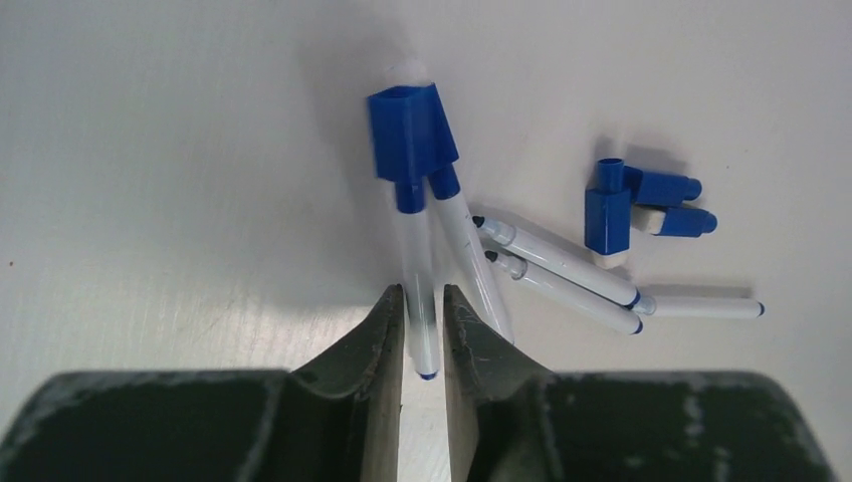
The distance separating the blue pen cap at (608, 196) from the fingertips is seventy-five millimetres.
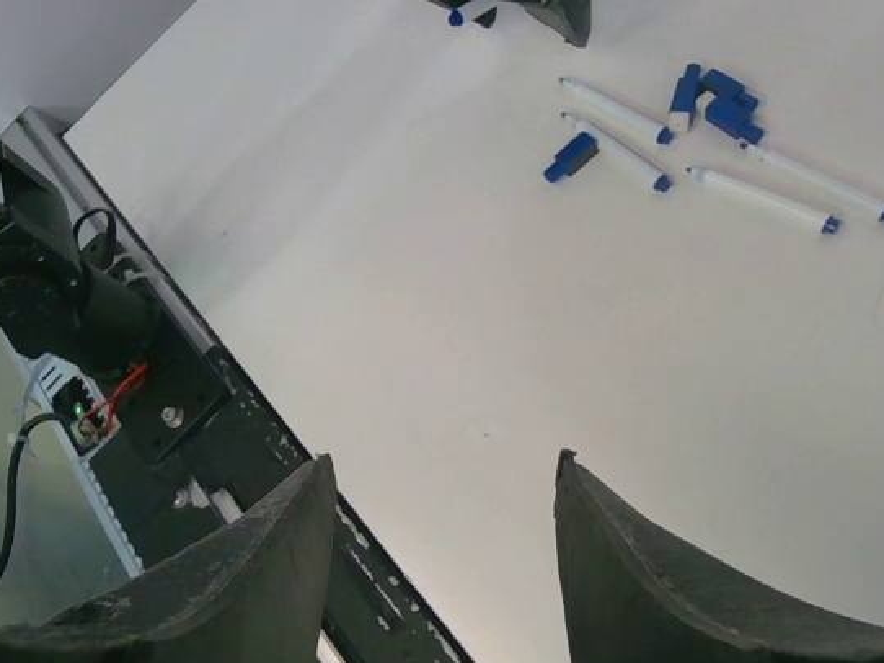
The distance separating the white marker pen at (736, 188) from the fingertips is three hundred one millimetres.
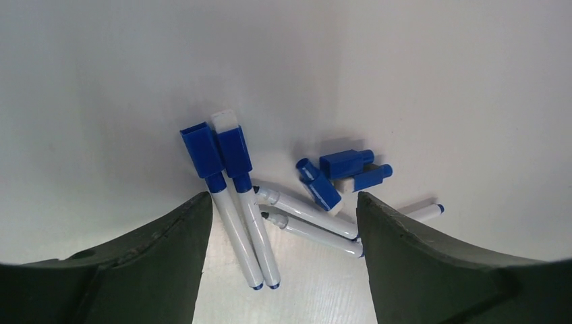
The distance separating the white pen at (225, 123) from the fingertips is forty-eight millimetres.
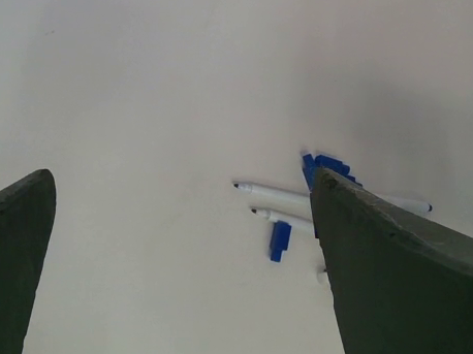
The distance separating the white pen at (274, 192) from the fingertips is two hundred seventy millimetres.
